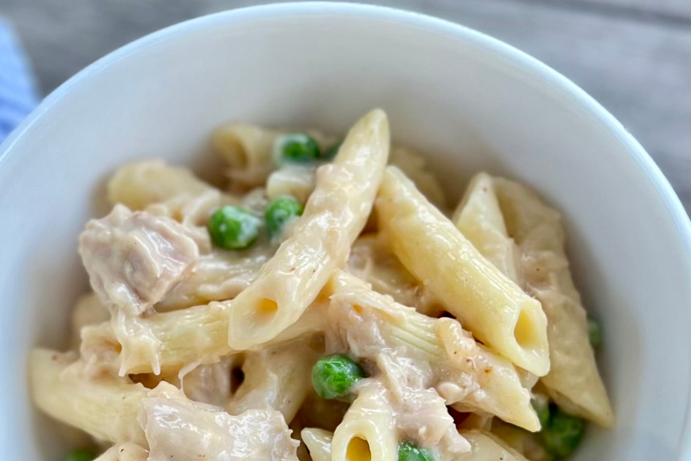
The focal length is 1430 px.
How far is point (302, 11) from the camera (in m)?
0.287
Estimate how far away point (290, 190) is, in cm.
29.2
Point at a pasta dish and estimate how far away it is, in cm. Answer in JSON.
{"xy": [324, 396], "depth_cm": 26.9}
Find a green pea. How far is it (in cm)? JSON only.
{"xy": [335, 376], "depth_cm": 26.5}
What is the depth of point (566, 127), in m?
0.281
